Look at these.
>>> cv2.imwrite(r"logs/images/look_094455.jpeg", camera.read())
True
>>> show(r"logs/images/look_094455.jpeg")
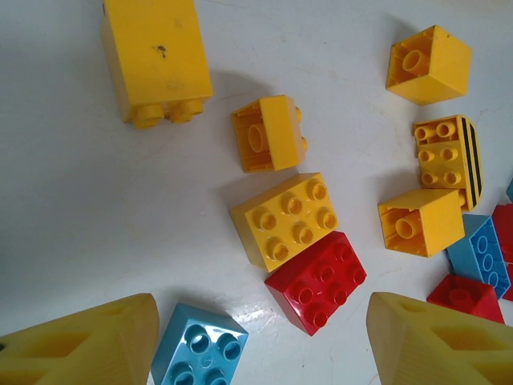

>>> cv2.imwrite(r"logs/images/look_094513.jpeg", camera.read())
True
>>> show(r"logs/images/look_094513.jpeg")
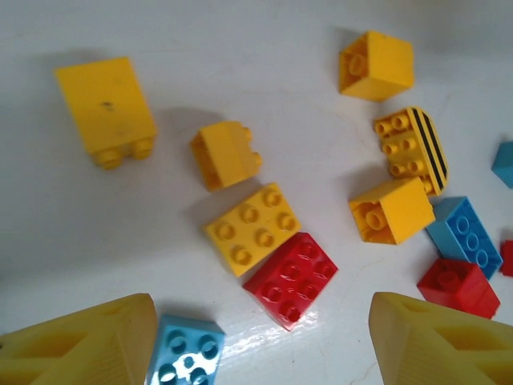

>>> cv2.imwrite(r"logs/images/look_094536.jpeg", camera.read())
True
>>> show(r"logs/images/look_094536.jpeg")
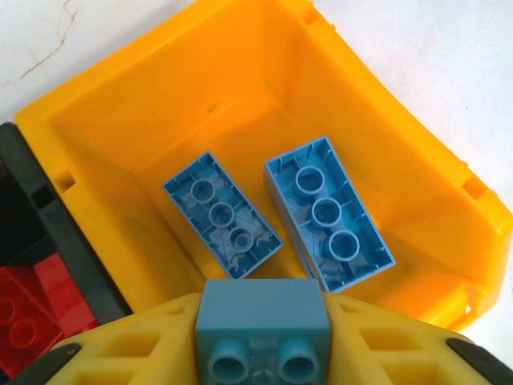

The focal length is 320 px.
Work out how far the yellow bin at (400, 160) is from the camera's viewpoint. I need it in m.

0.125 metres

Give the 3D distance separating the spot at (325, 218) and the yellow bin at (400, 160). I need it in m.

0.041 metres

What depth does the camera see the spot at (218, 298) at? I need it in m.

0.078 metres

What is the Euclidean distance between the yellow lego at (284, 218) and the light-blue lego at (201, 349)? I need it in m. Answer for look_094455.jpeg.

0.068 metres

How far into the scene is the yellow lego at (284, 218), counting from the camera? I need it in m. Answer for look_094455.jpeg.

0.153 metres

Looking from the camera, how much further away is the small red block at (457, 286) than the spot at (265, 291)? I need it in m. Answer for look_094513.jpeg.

0.045 metres

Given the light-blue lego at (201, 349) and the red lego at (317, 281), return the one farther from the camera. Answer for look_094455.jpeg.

the red lego

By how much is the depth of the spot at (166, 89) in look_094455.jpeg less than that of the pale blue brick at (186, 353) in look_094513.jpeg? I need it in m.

0.039 metres

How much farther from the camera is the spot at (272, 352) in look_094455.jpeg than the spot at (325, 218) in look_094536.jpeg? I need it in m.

0.030 metres

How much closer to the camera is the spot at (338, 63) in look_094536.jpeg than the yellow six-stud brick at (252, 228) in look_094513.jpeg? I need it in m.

0.051 metres

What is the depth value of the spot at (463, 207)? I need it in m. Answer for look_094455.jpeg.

0.209 metres

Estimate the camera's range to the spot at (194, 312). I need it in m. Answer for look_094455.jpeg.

0.143 metres

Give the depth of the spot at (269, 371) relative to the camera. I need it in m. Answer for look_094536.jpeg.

0.075 metres

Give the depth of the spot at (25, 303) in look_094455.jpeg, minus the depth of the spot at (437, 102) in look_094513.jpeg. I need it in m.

-0.145 metres

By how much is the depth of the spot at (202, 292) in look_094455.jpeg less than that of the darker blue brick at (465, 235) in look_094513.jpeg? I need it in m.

0.080 metres

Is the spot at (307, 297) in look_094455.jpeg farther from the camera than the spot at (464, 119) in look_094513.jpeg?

no

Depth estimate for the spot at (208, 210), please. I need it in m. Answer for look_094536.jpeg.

0.161 metres

